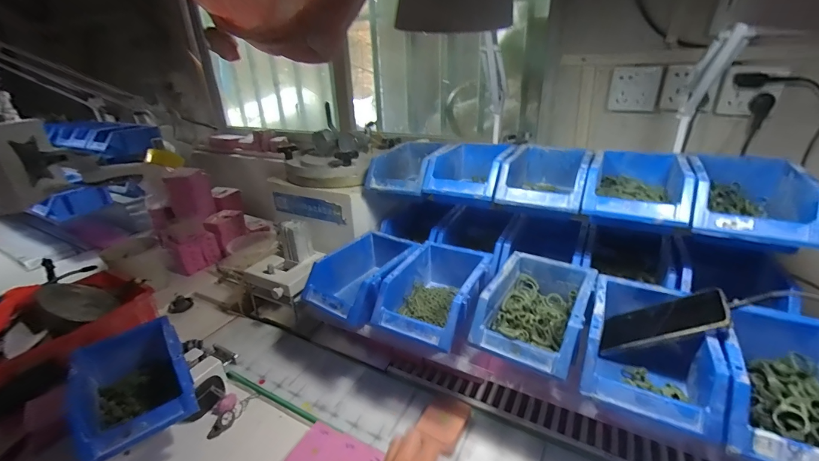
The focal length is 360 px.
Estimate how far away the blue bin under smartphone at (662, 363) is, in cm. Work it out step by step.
Edges: (587, 343), (728, 373)
True span across the line of sight ~ 17.1 cm
Span in pixels = sqrt((728 - 587)**2 + (373 - 343)**2) = 144 px
Distance from the camera = focal length * true span / span in pixels = 360 * 17.1 / 144 = 42.8 cm
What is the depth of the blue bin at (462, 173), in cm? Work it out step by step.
Edges: (422, 191), (514, 147)
True span across the line of sight ~ 18.7 cm
Span in pixels = sqrt((514 - 422)**2 + (191 - 147)**2) = 102 px
Distance from the camera = focal length * true span / span in pixels = 360 * 18.7 / 102 = 66.0 cm
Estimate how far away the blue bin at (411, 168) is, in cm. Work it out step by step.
Edges: (365, 188), (448, 145)
True span across the line of sight ~ 18.7 cm
Span in pixels = sqrt((448 - 365)**2 + (188 - 145)**2) = 93 px
Distance from the camera = focal length * true span / span in pixels = 360 * 18.7 / 93 = 72.4 cm
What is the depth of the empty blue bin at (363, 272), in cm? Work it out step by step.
Edges: (381, 233), (322, 320)
True span across the line of sight ~ 17.7 cm
Span in pixels = sqrt((381 - 322)**2 + (320 - 233)**2) = 105 px
Distance from the camera = focal length * true span / span in pixels = 360 * 17.7 / 105 = 60.7 cm
